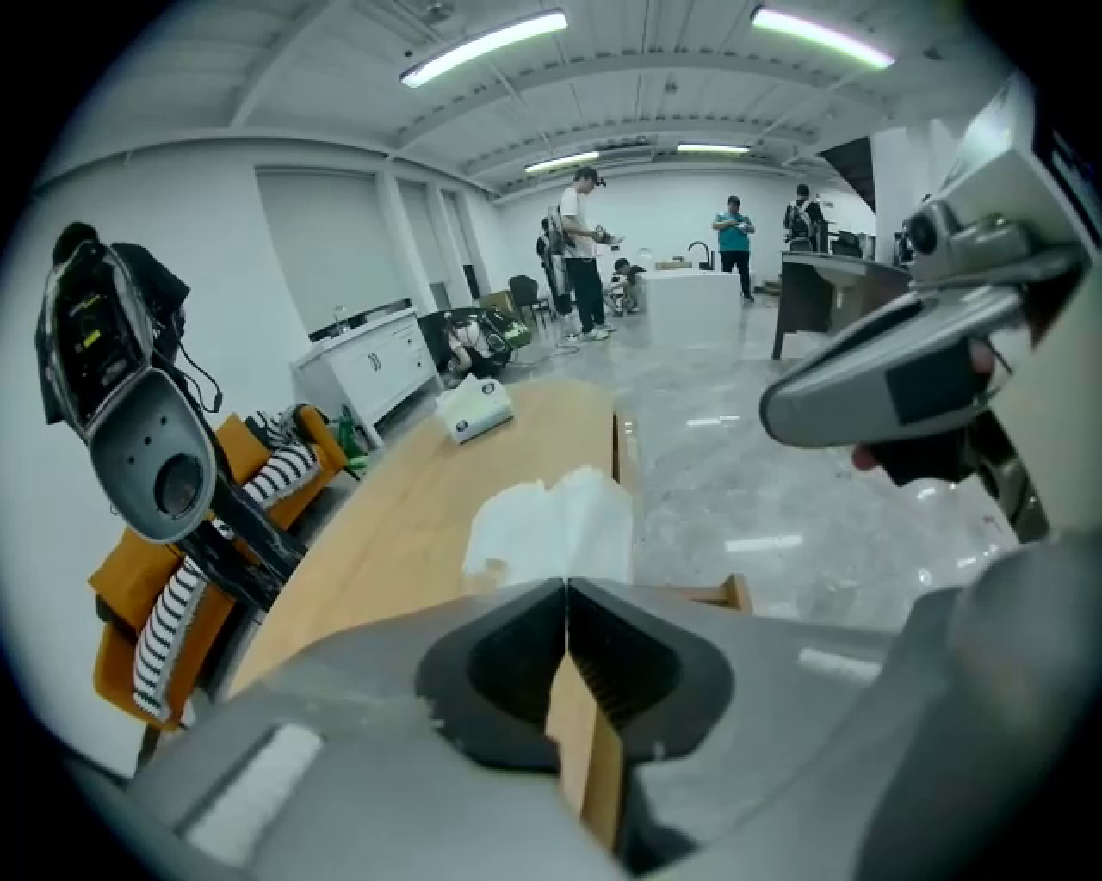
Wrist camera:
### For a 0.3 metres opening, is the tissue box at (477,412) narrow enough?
yes

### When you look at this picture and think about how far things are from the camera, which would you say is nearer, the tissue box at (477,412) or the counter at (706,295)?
the tissue box

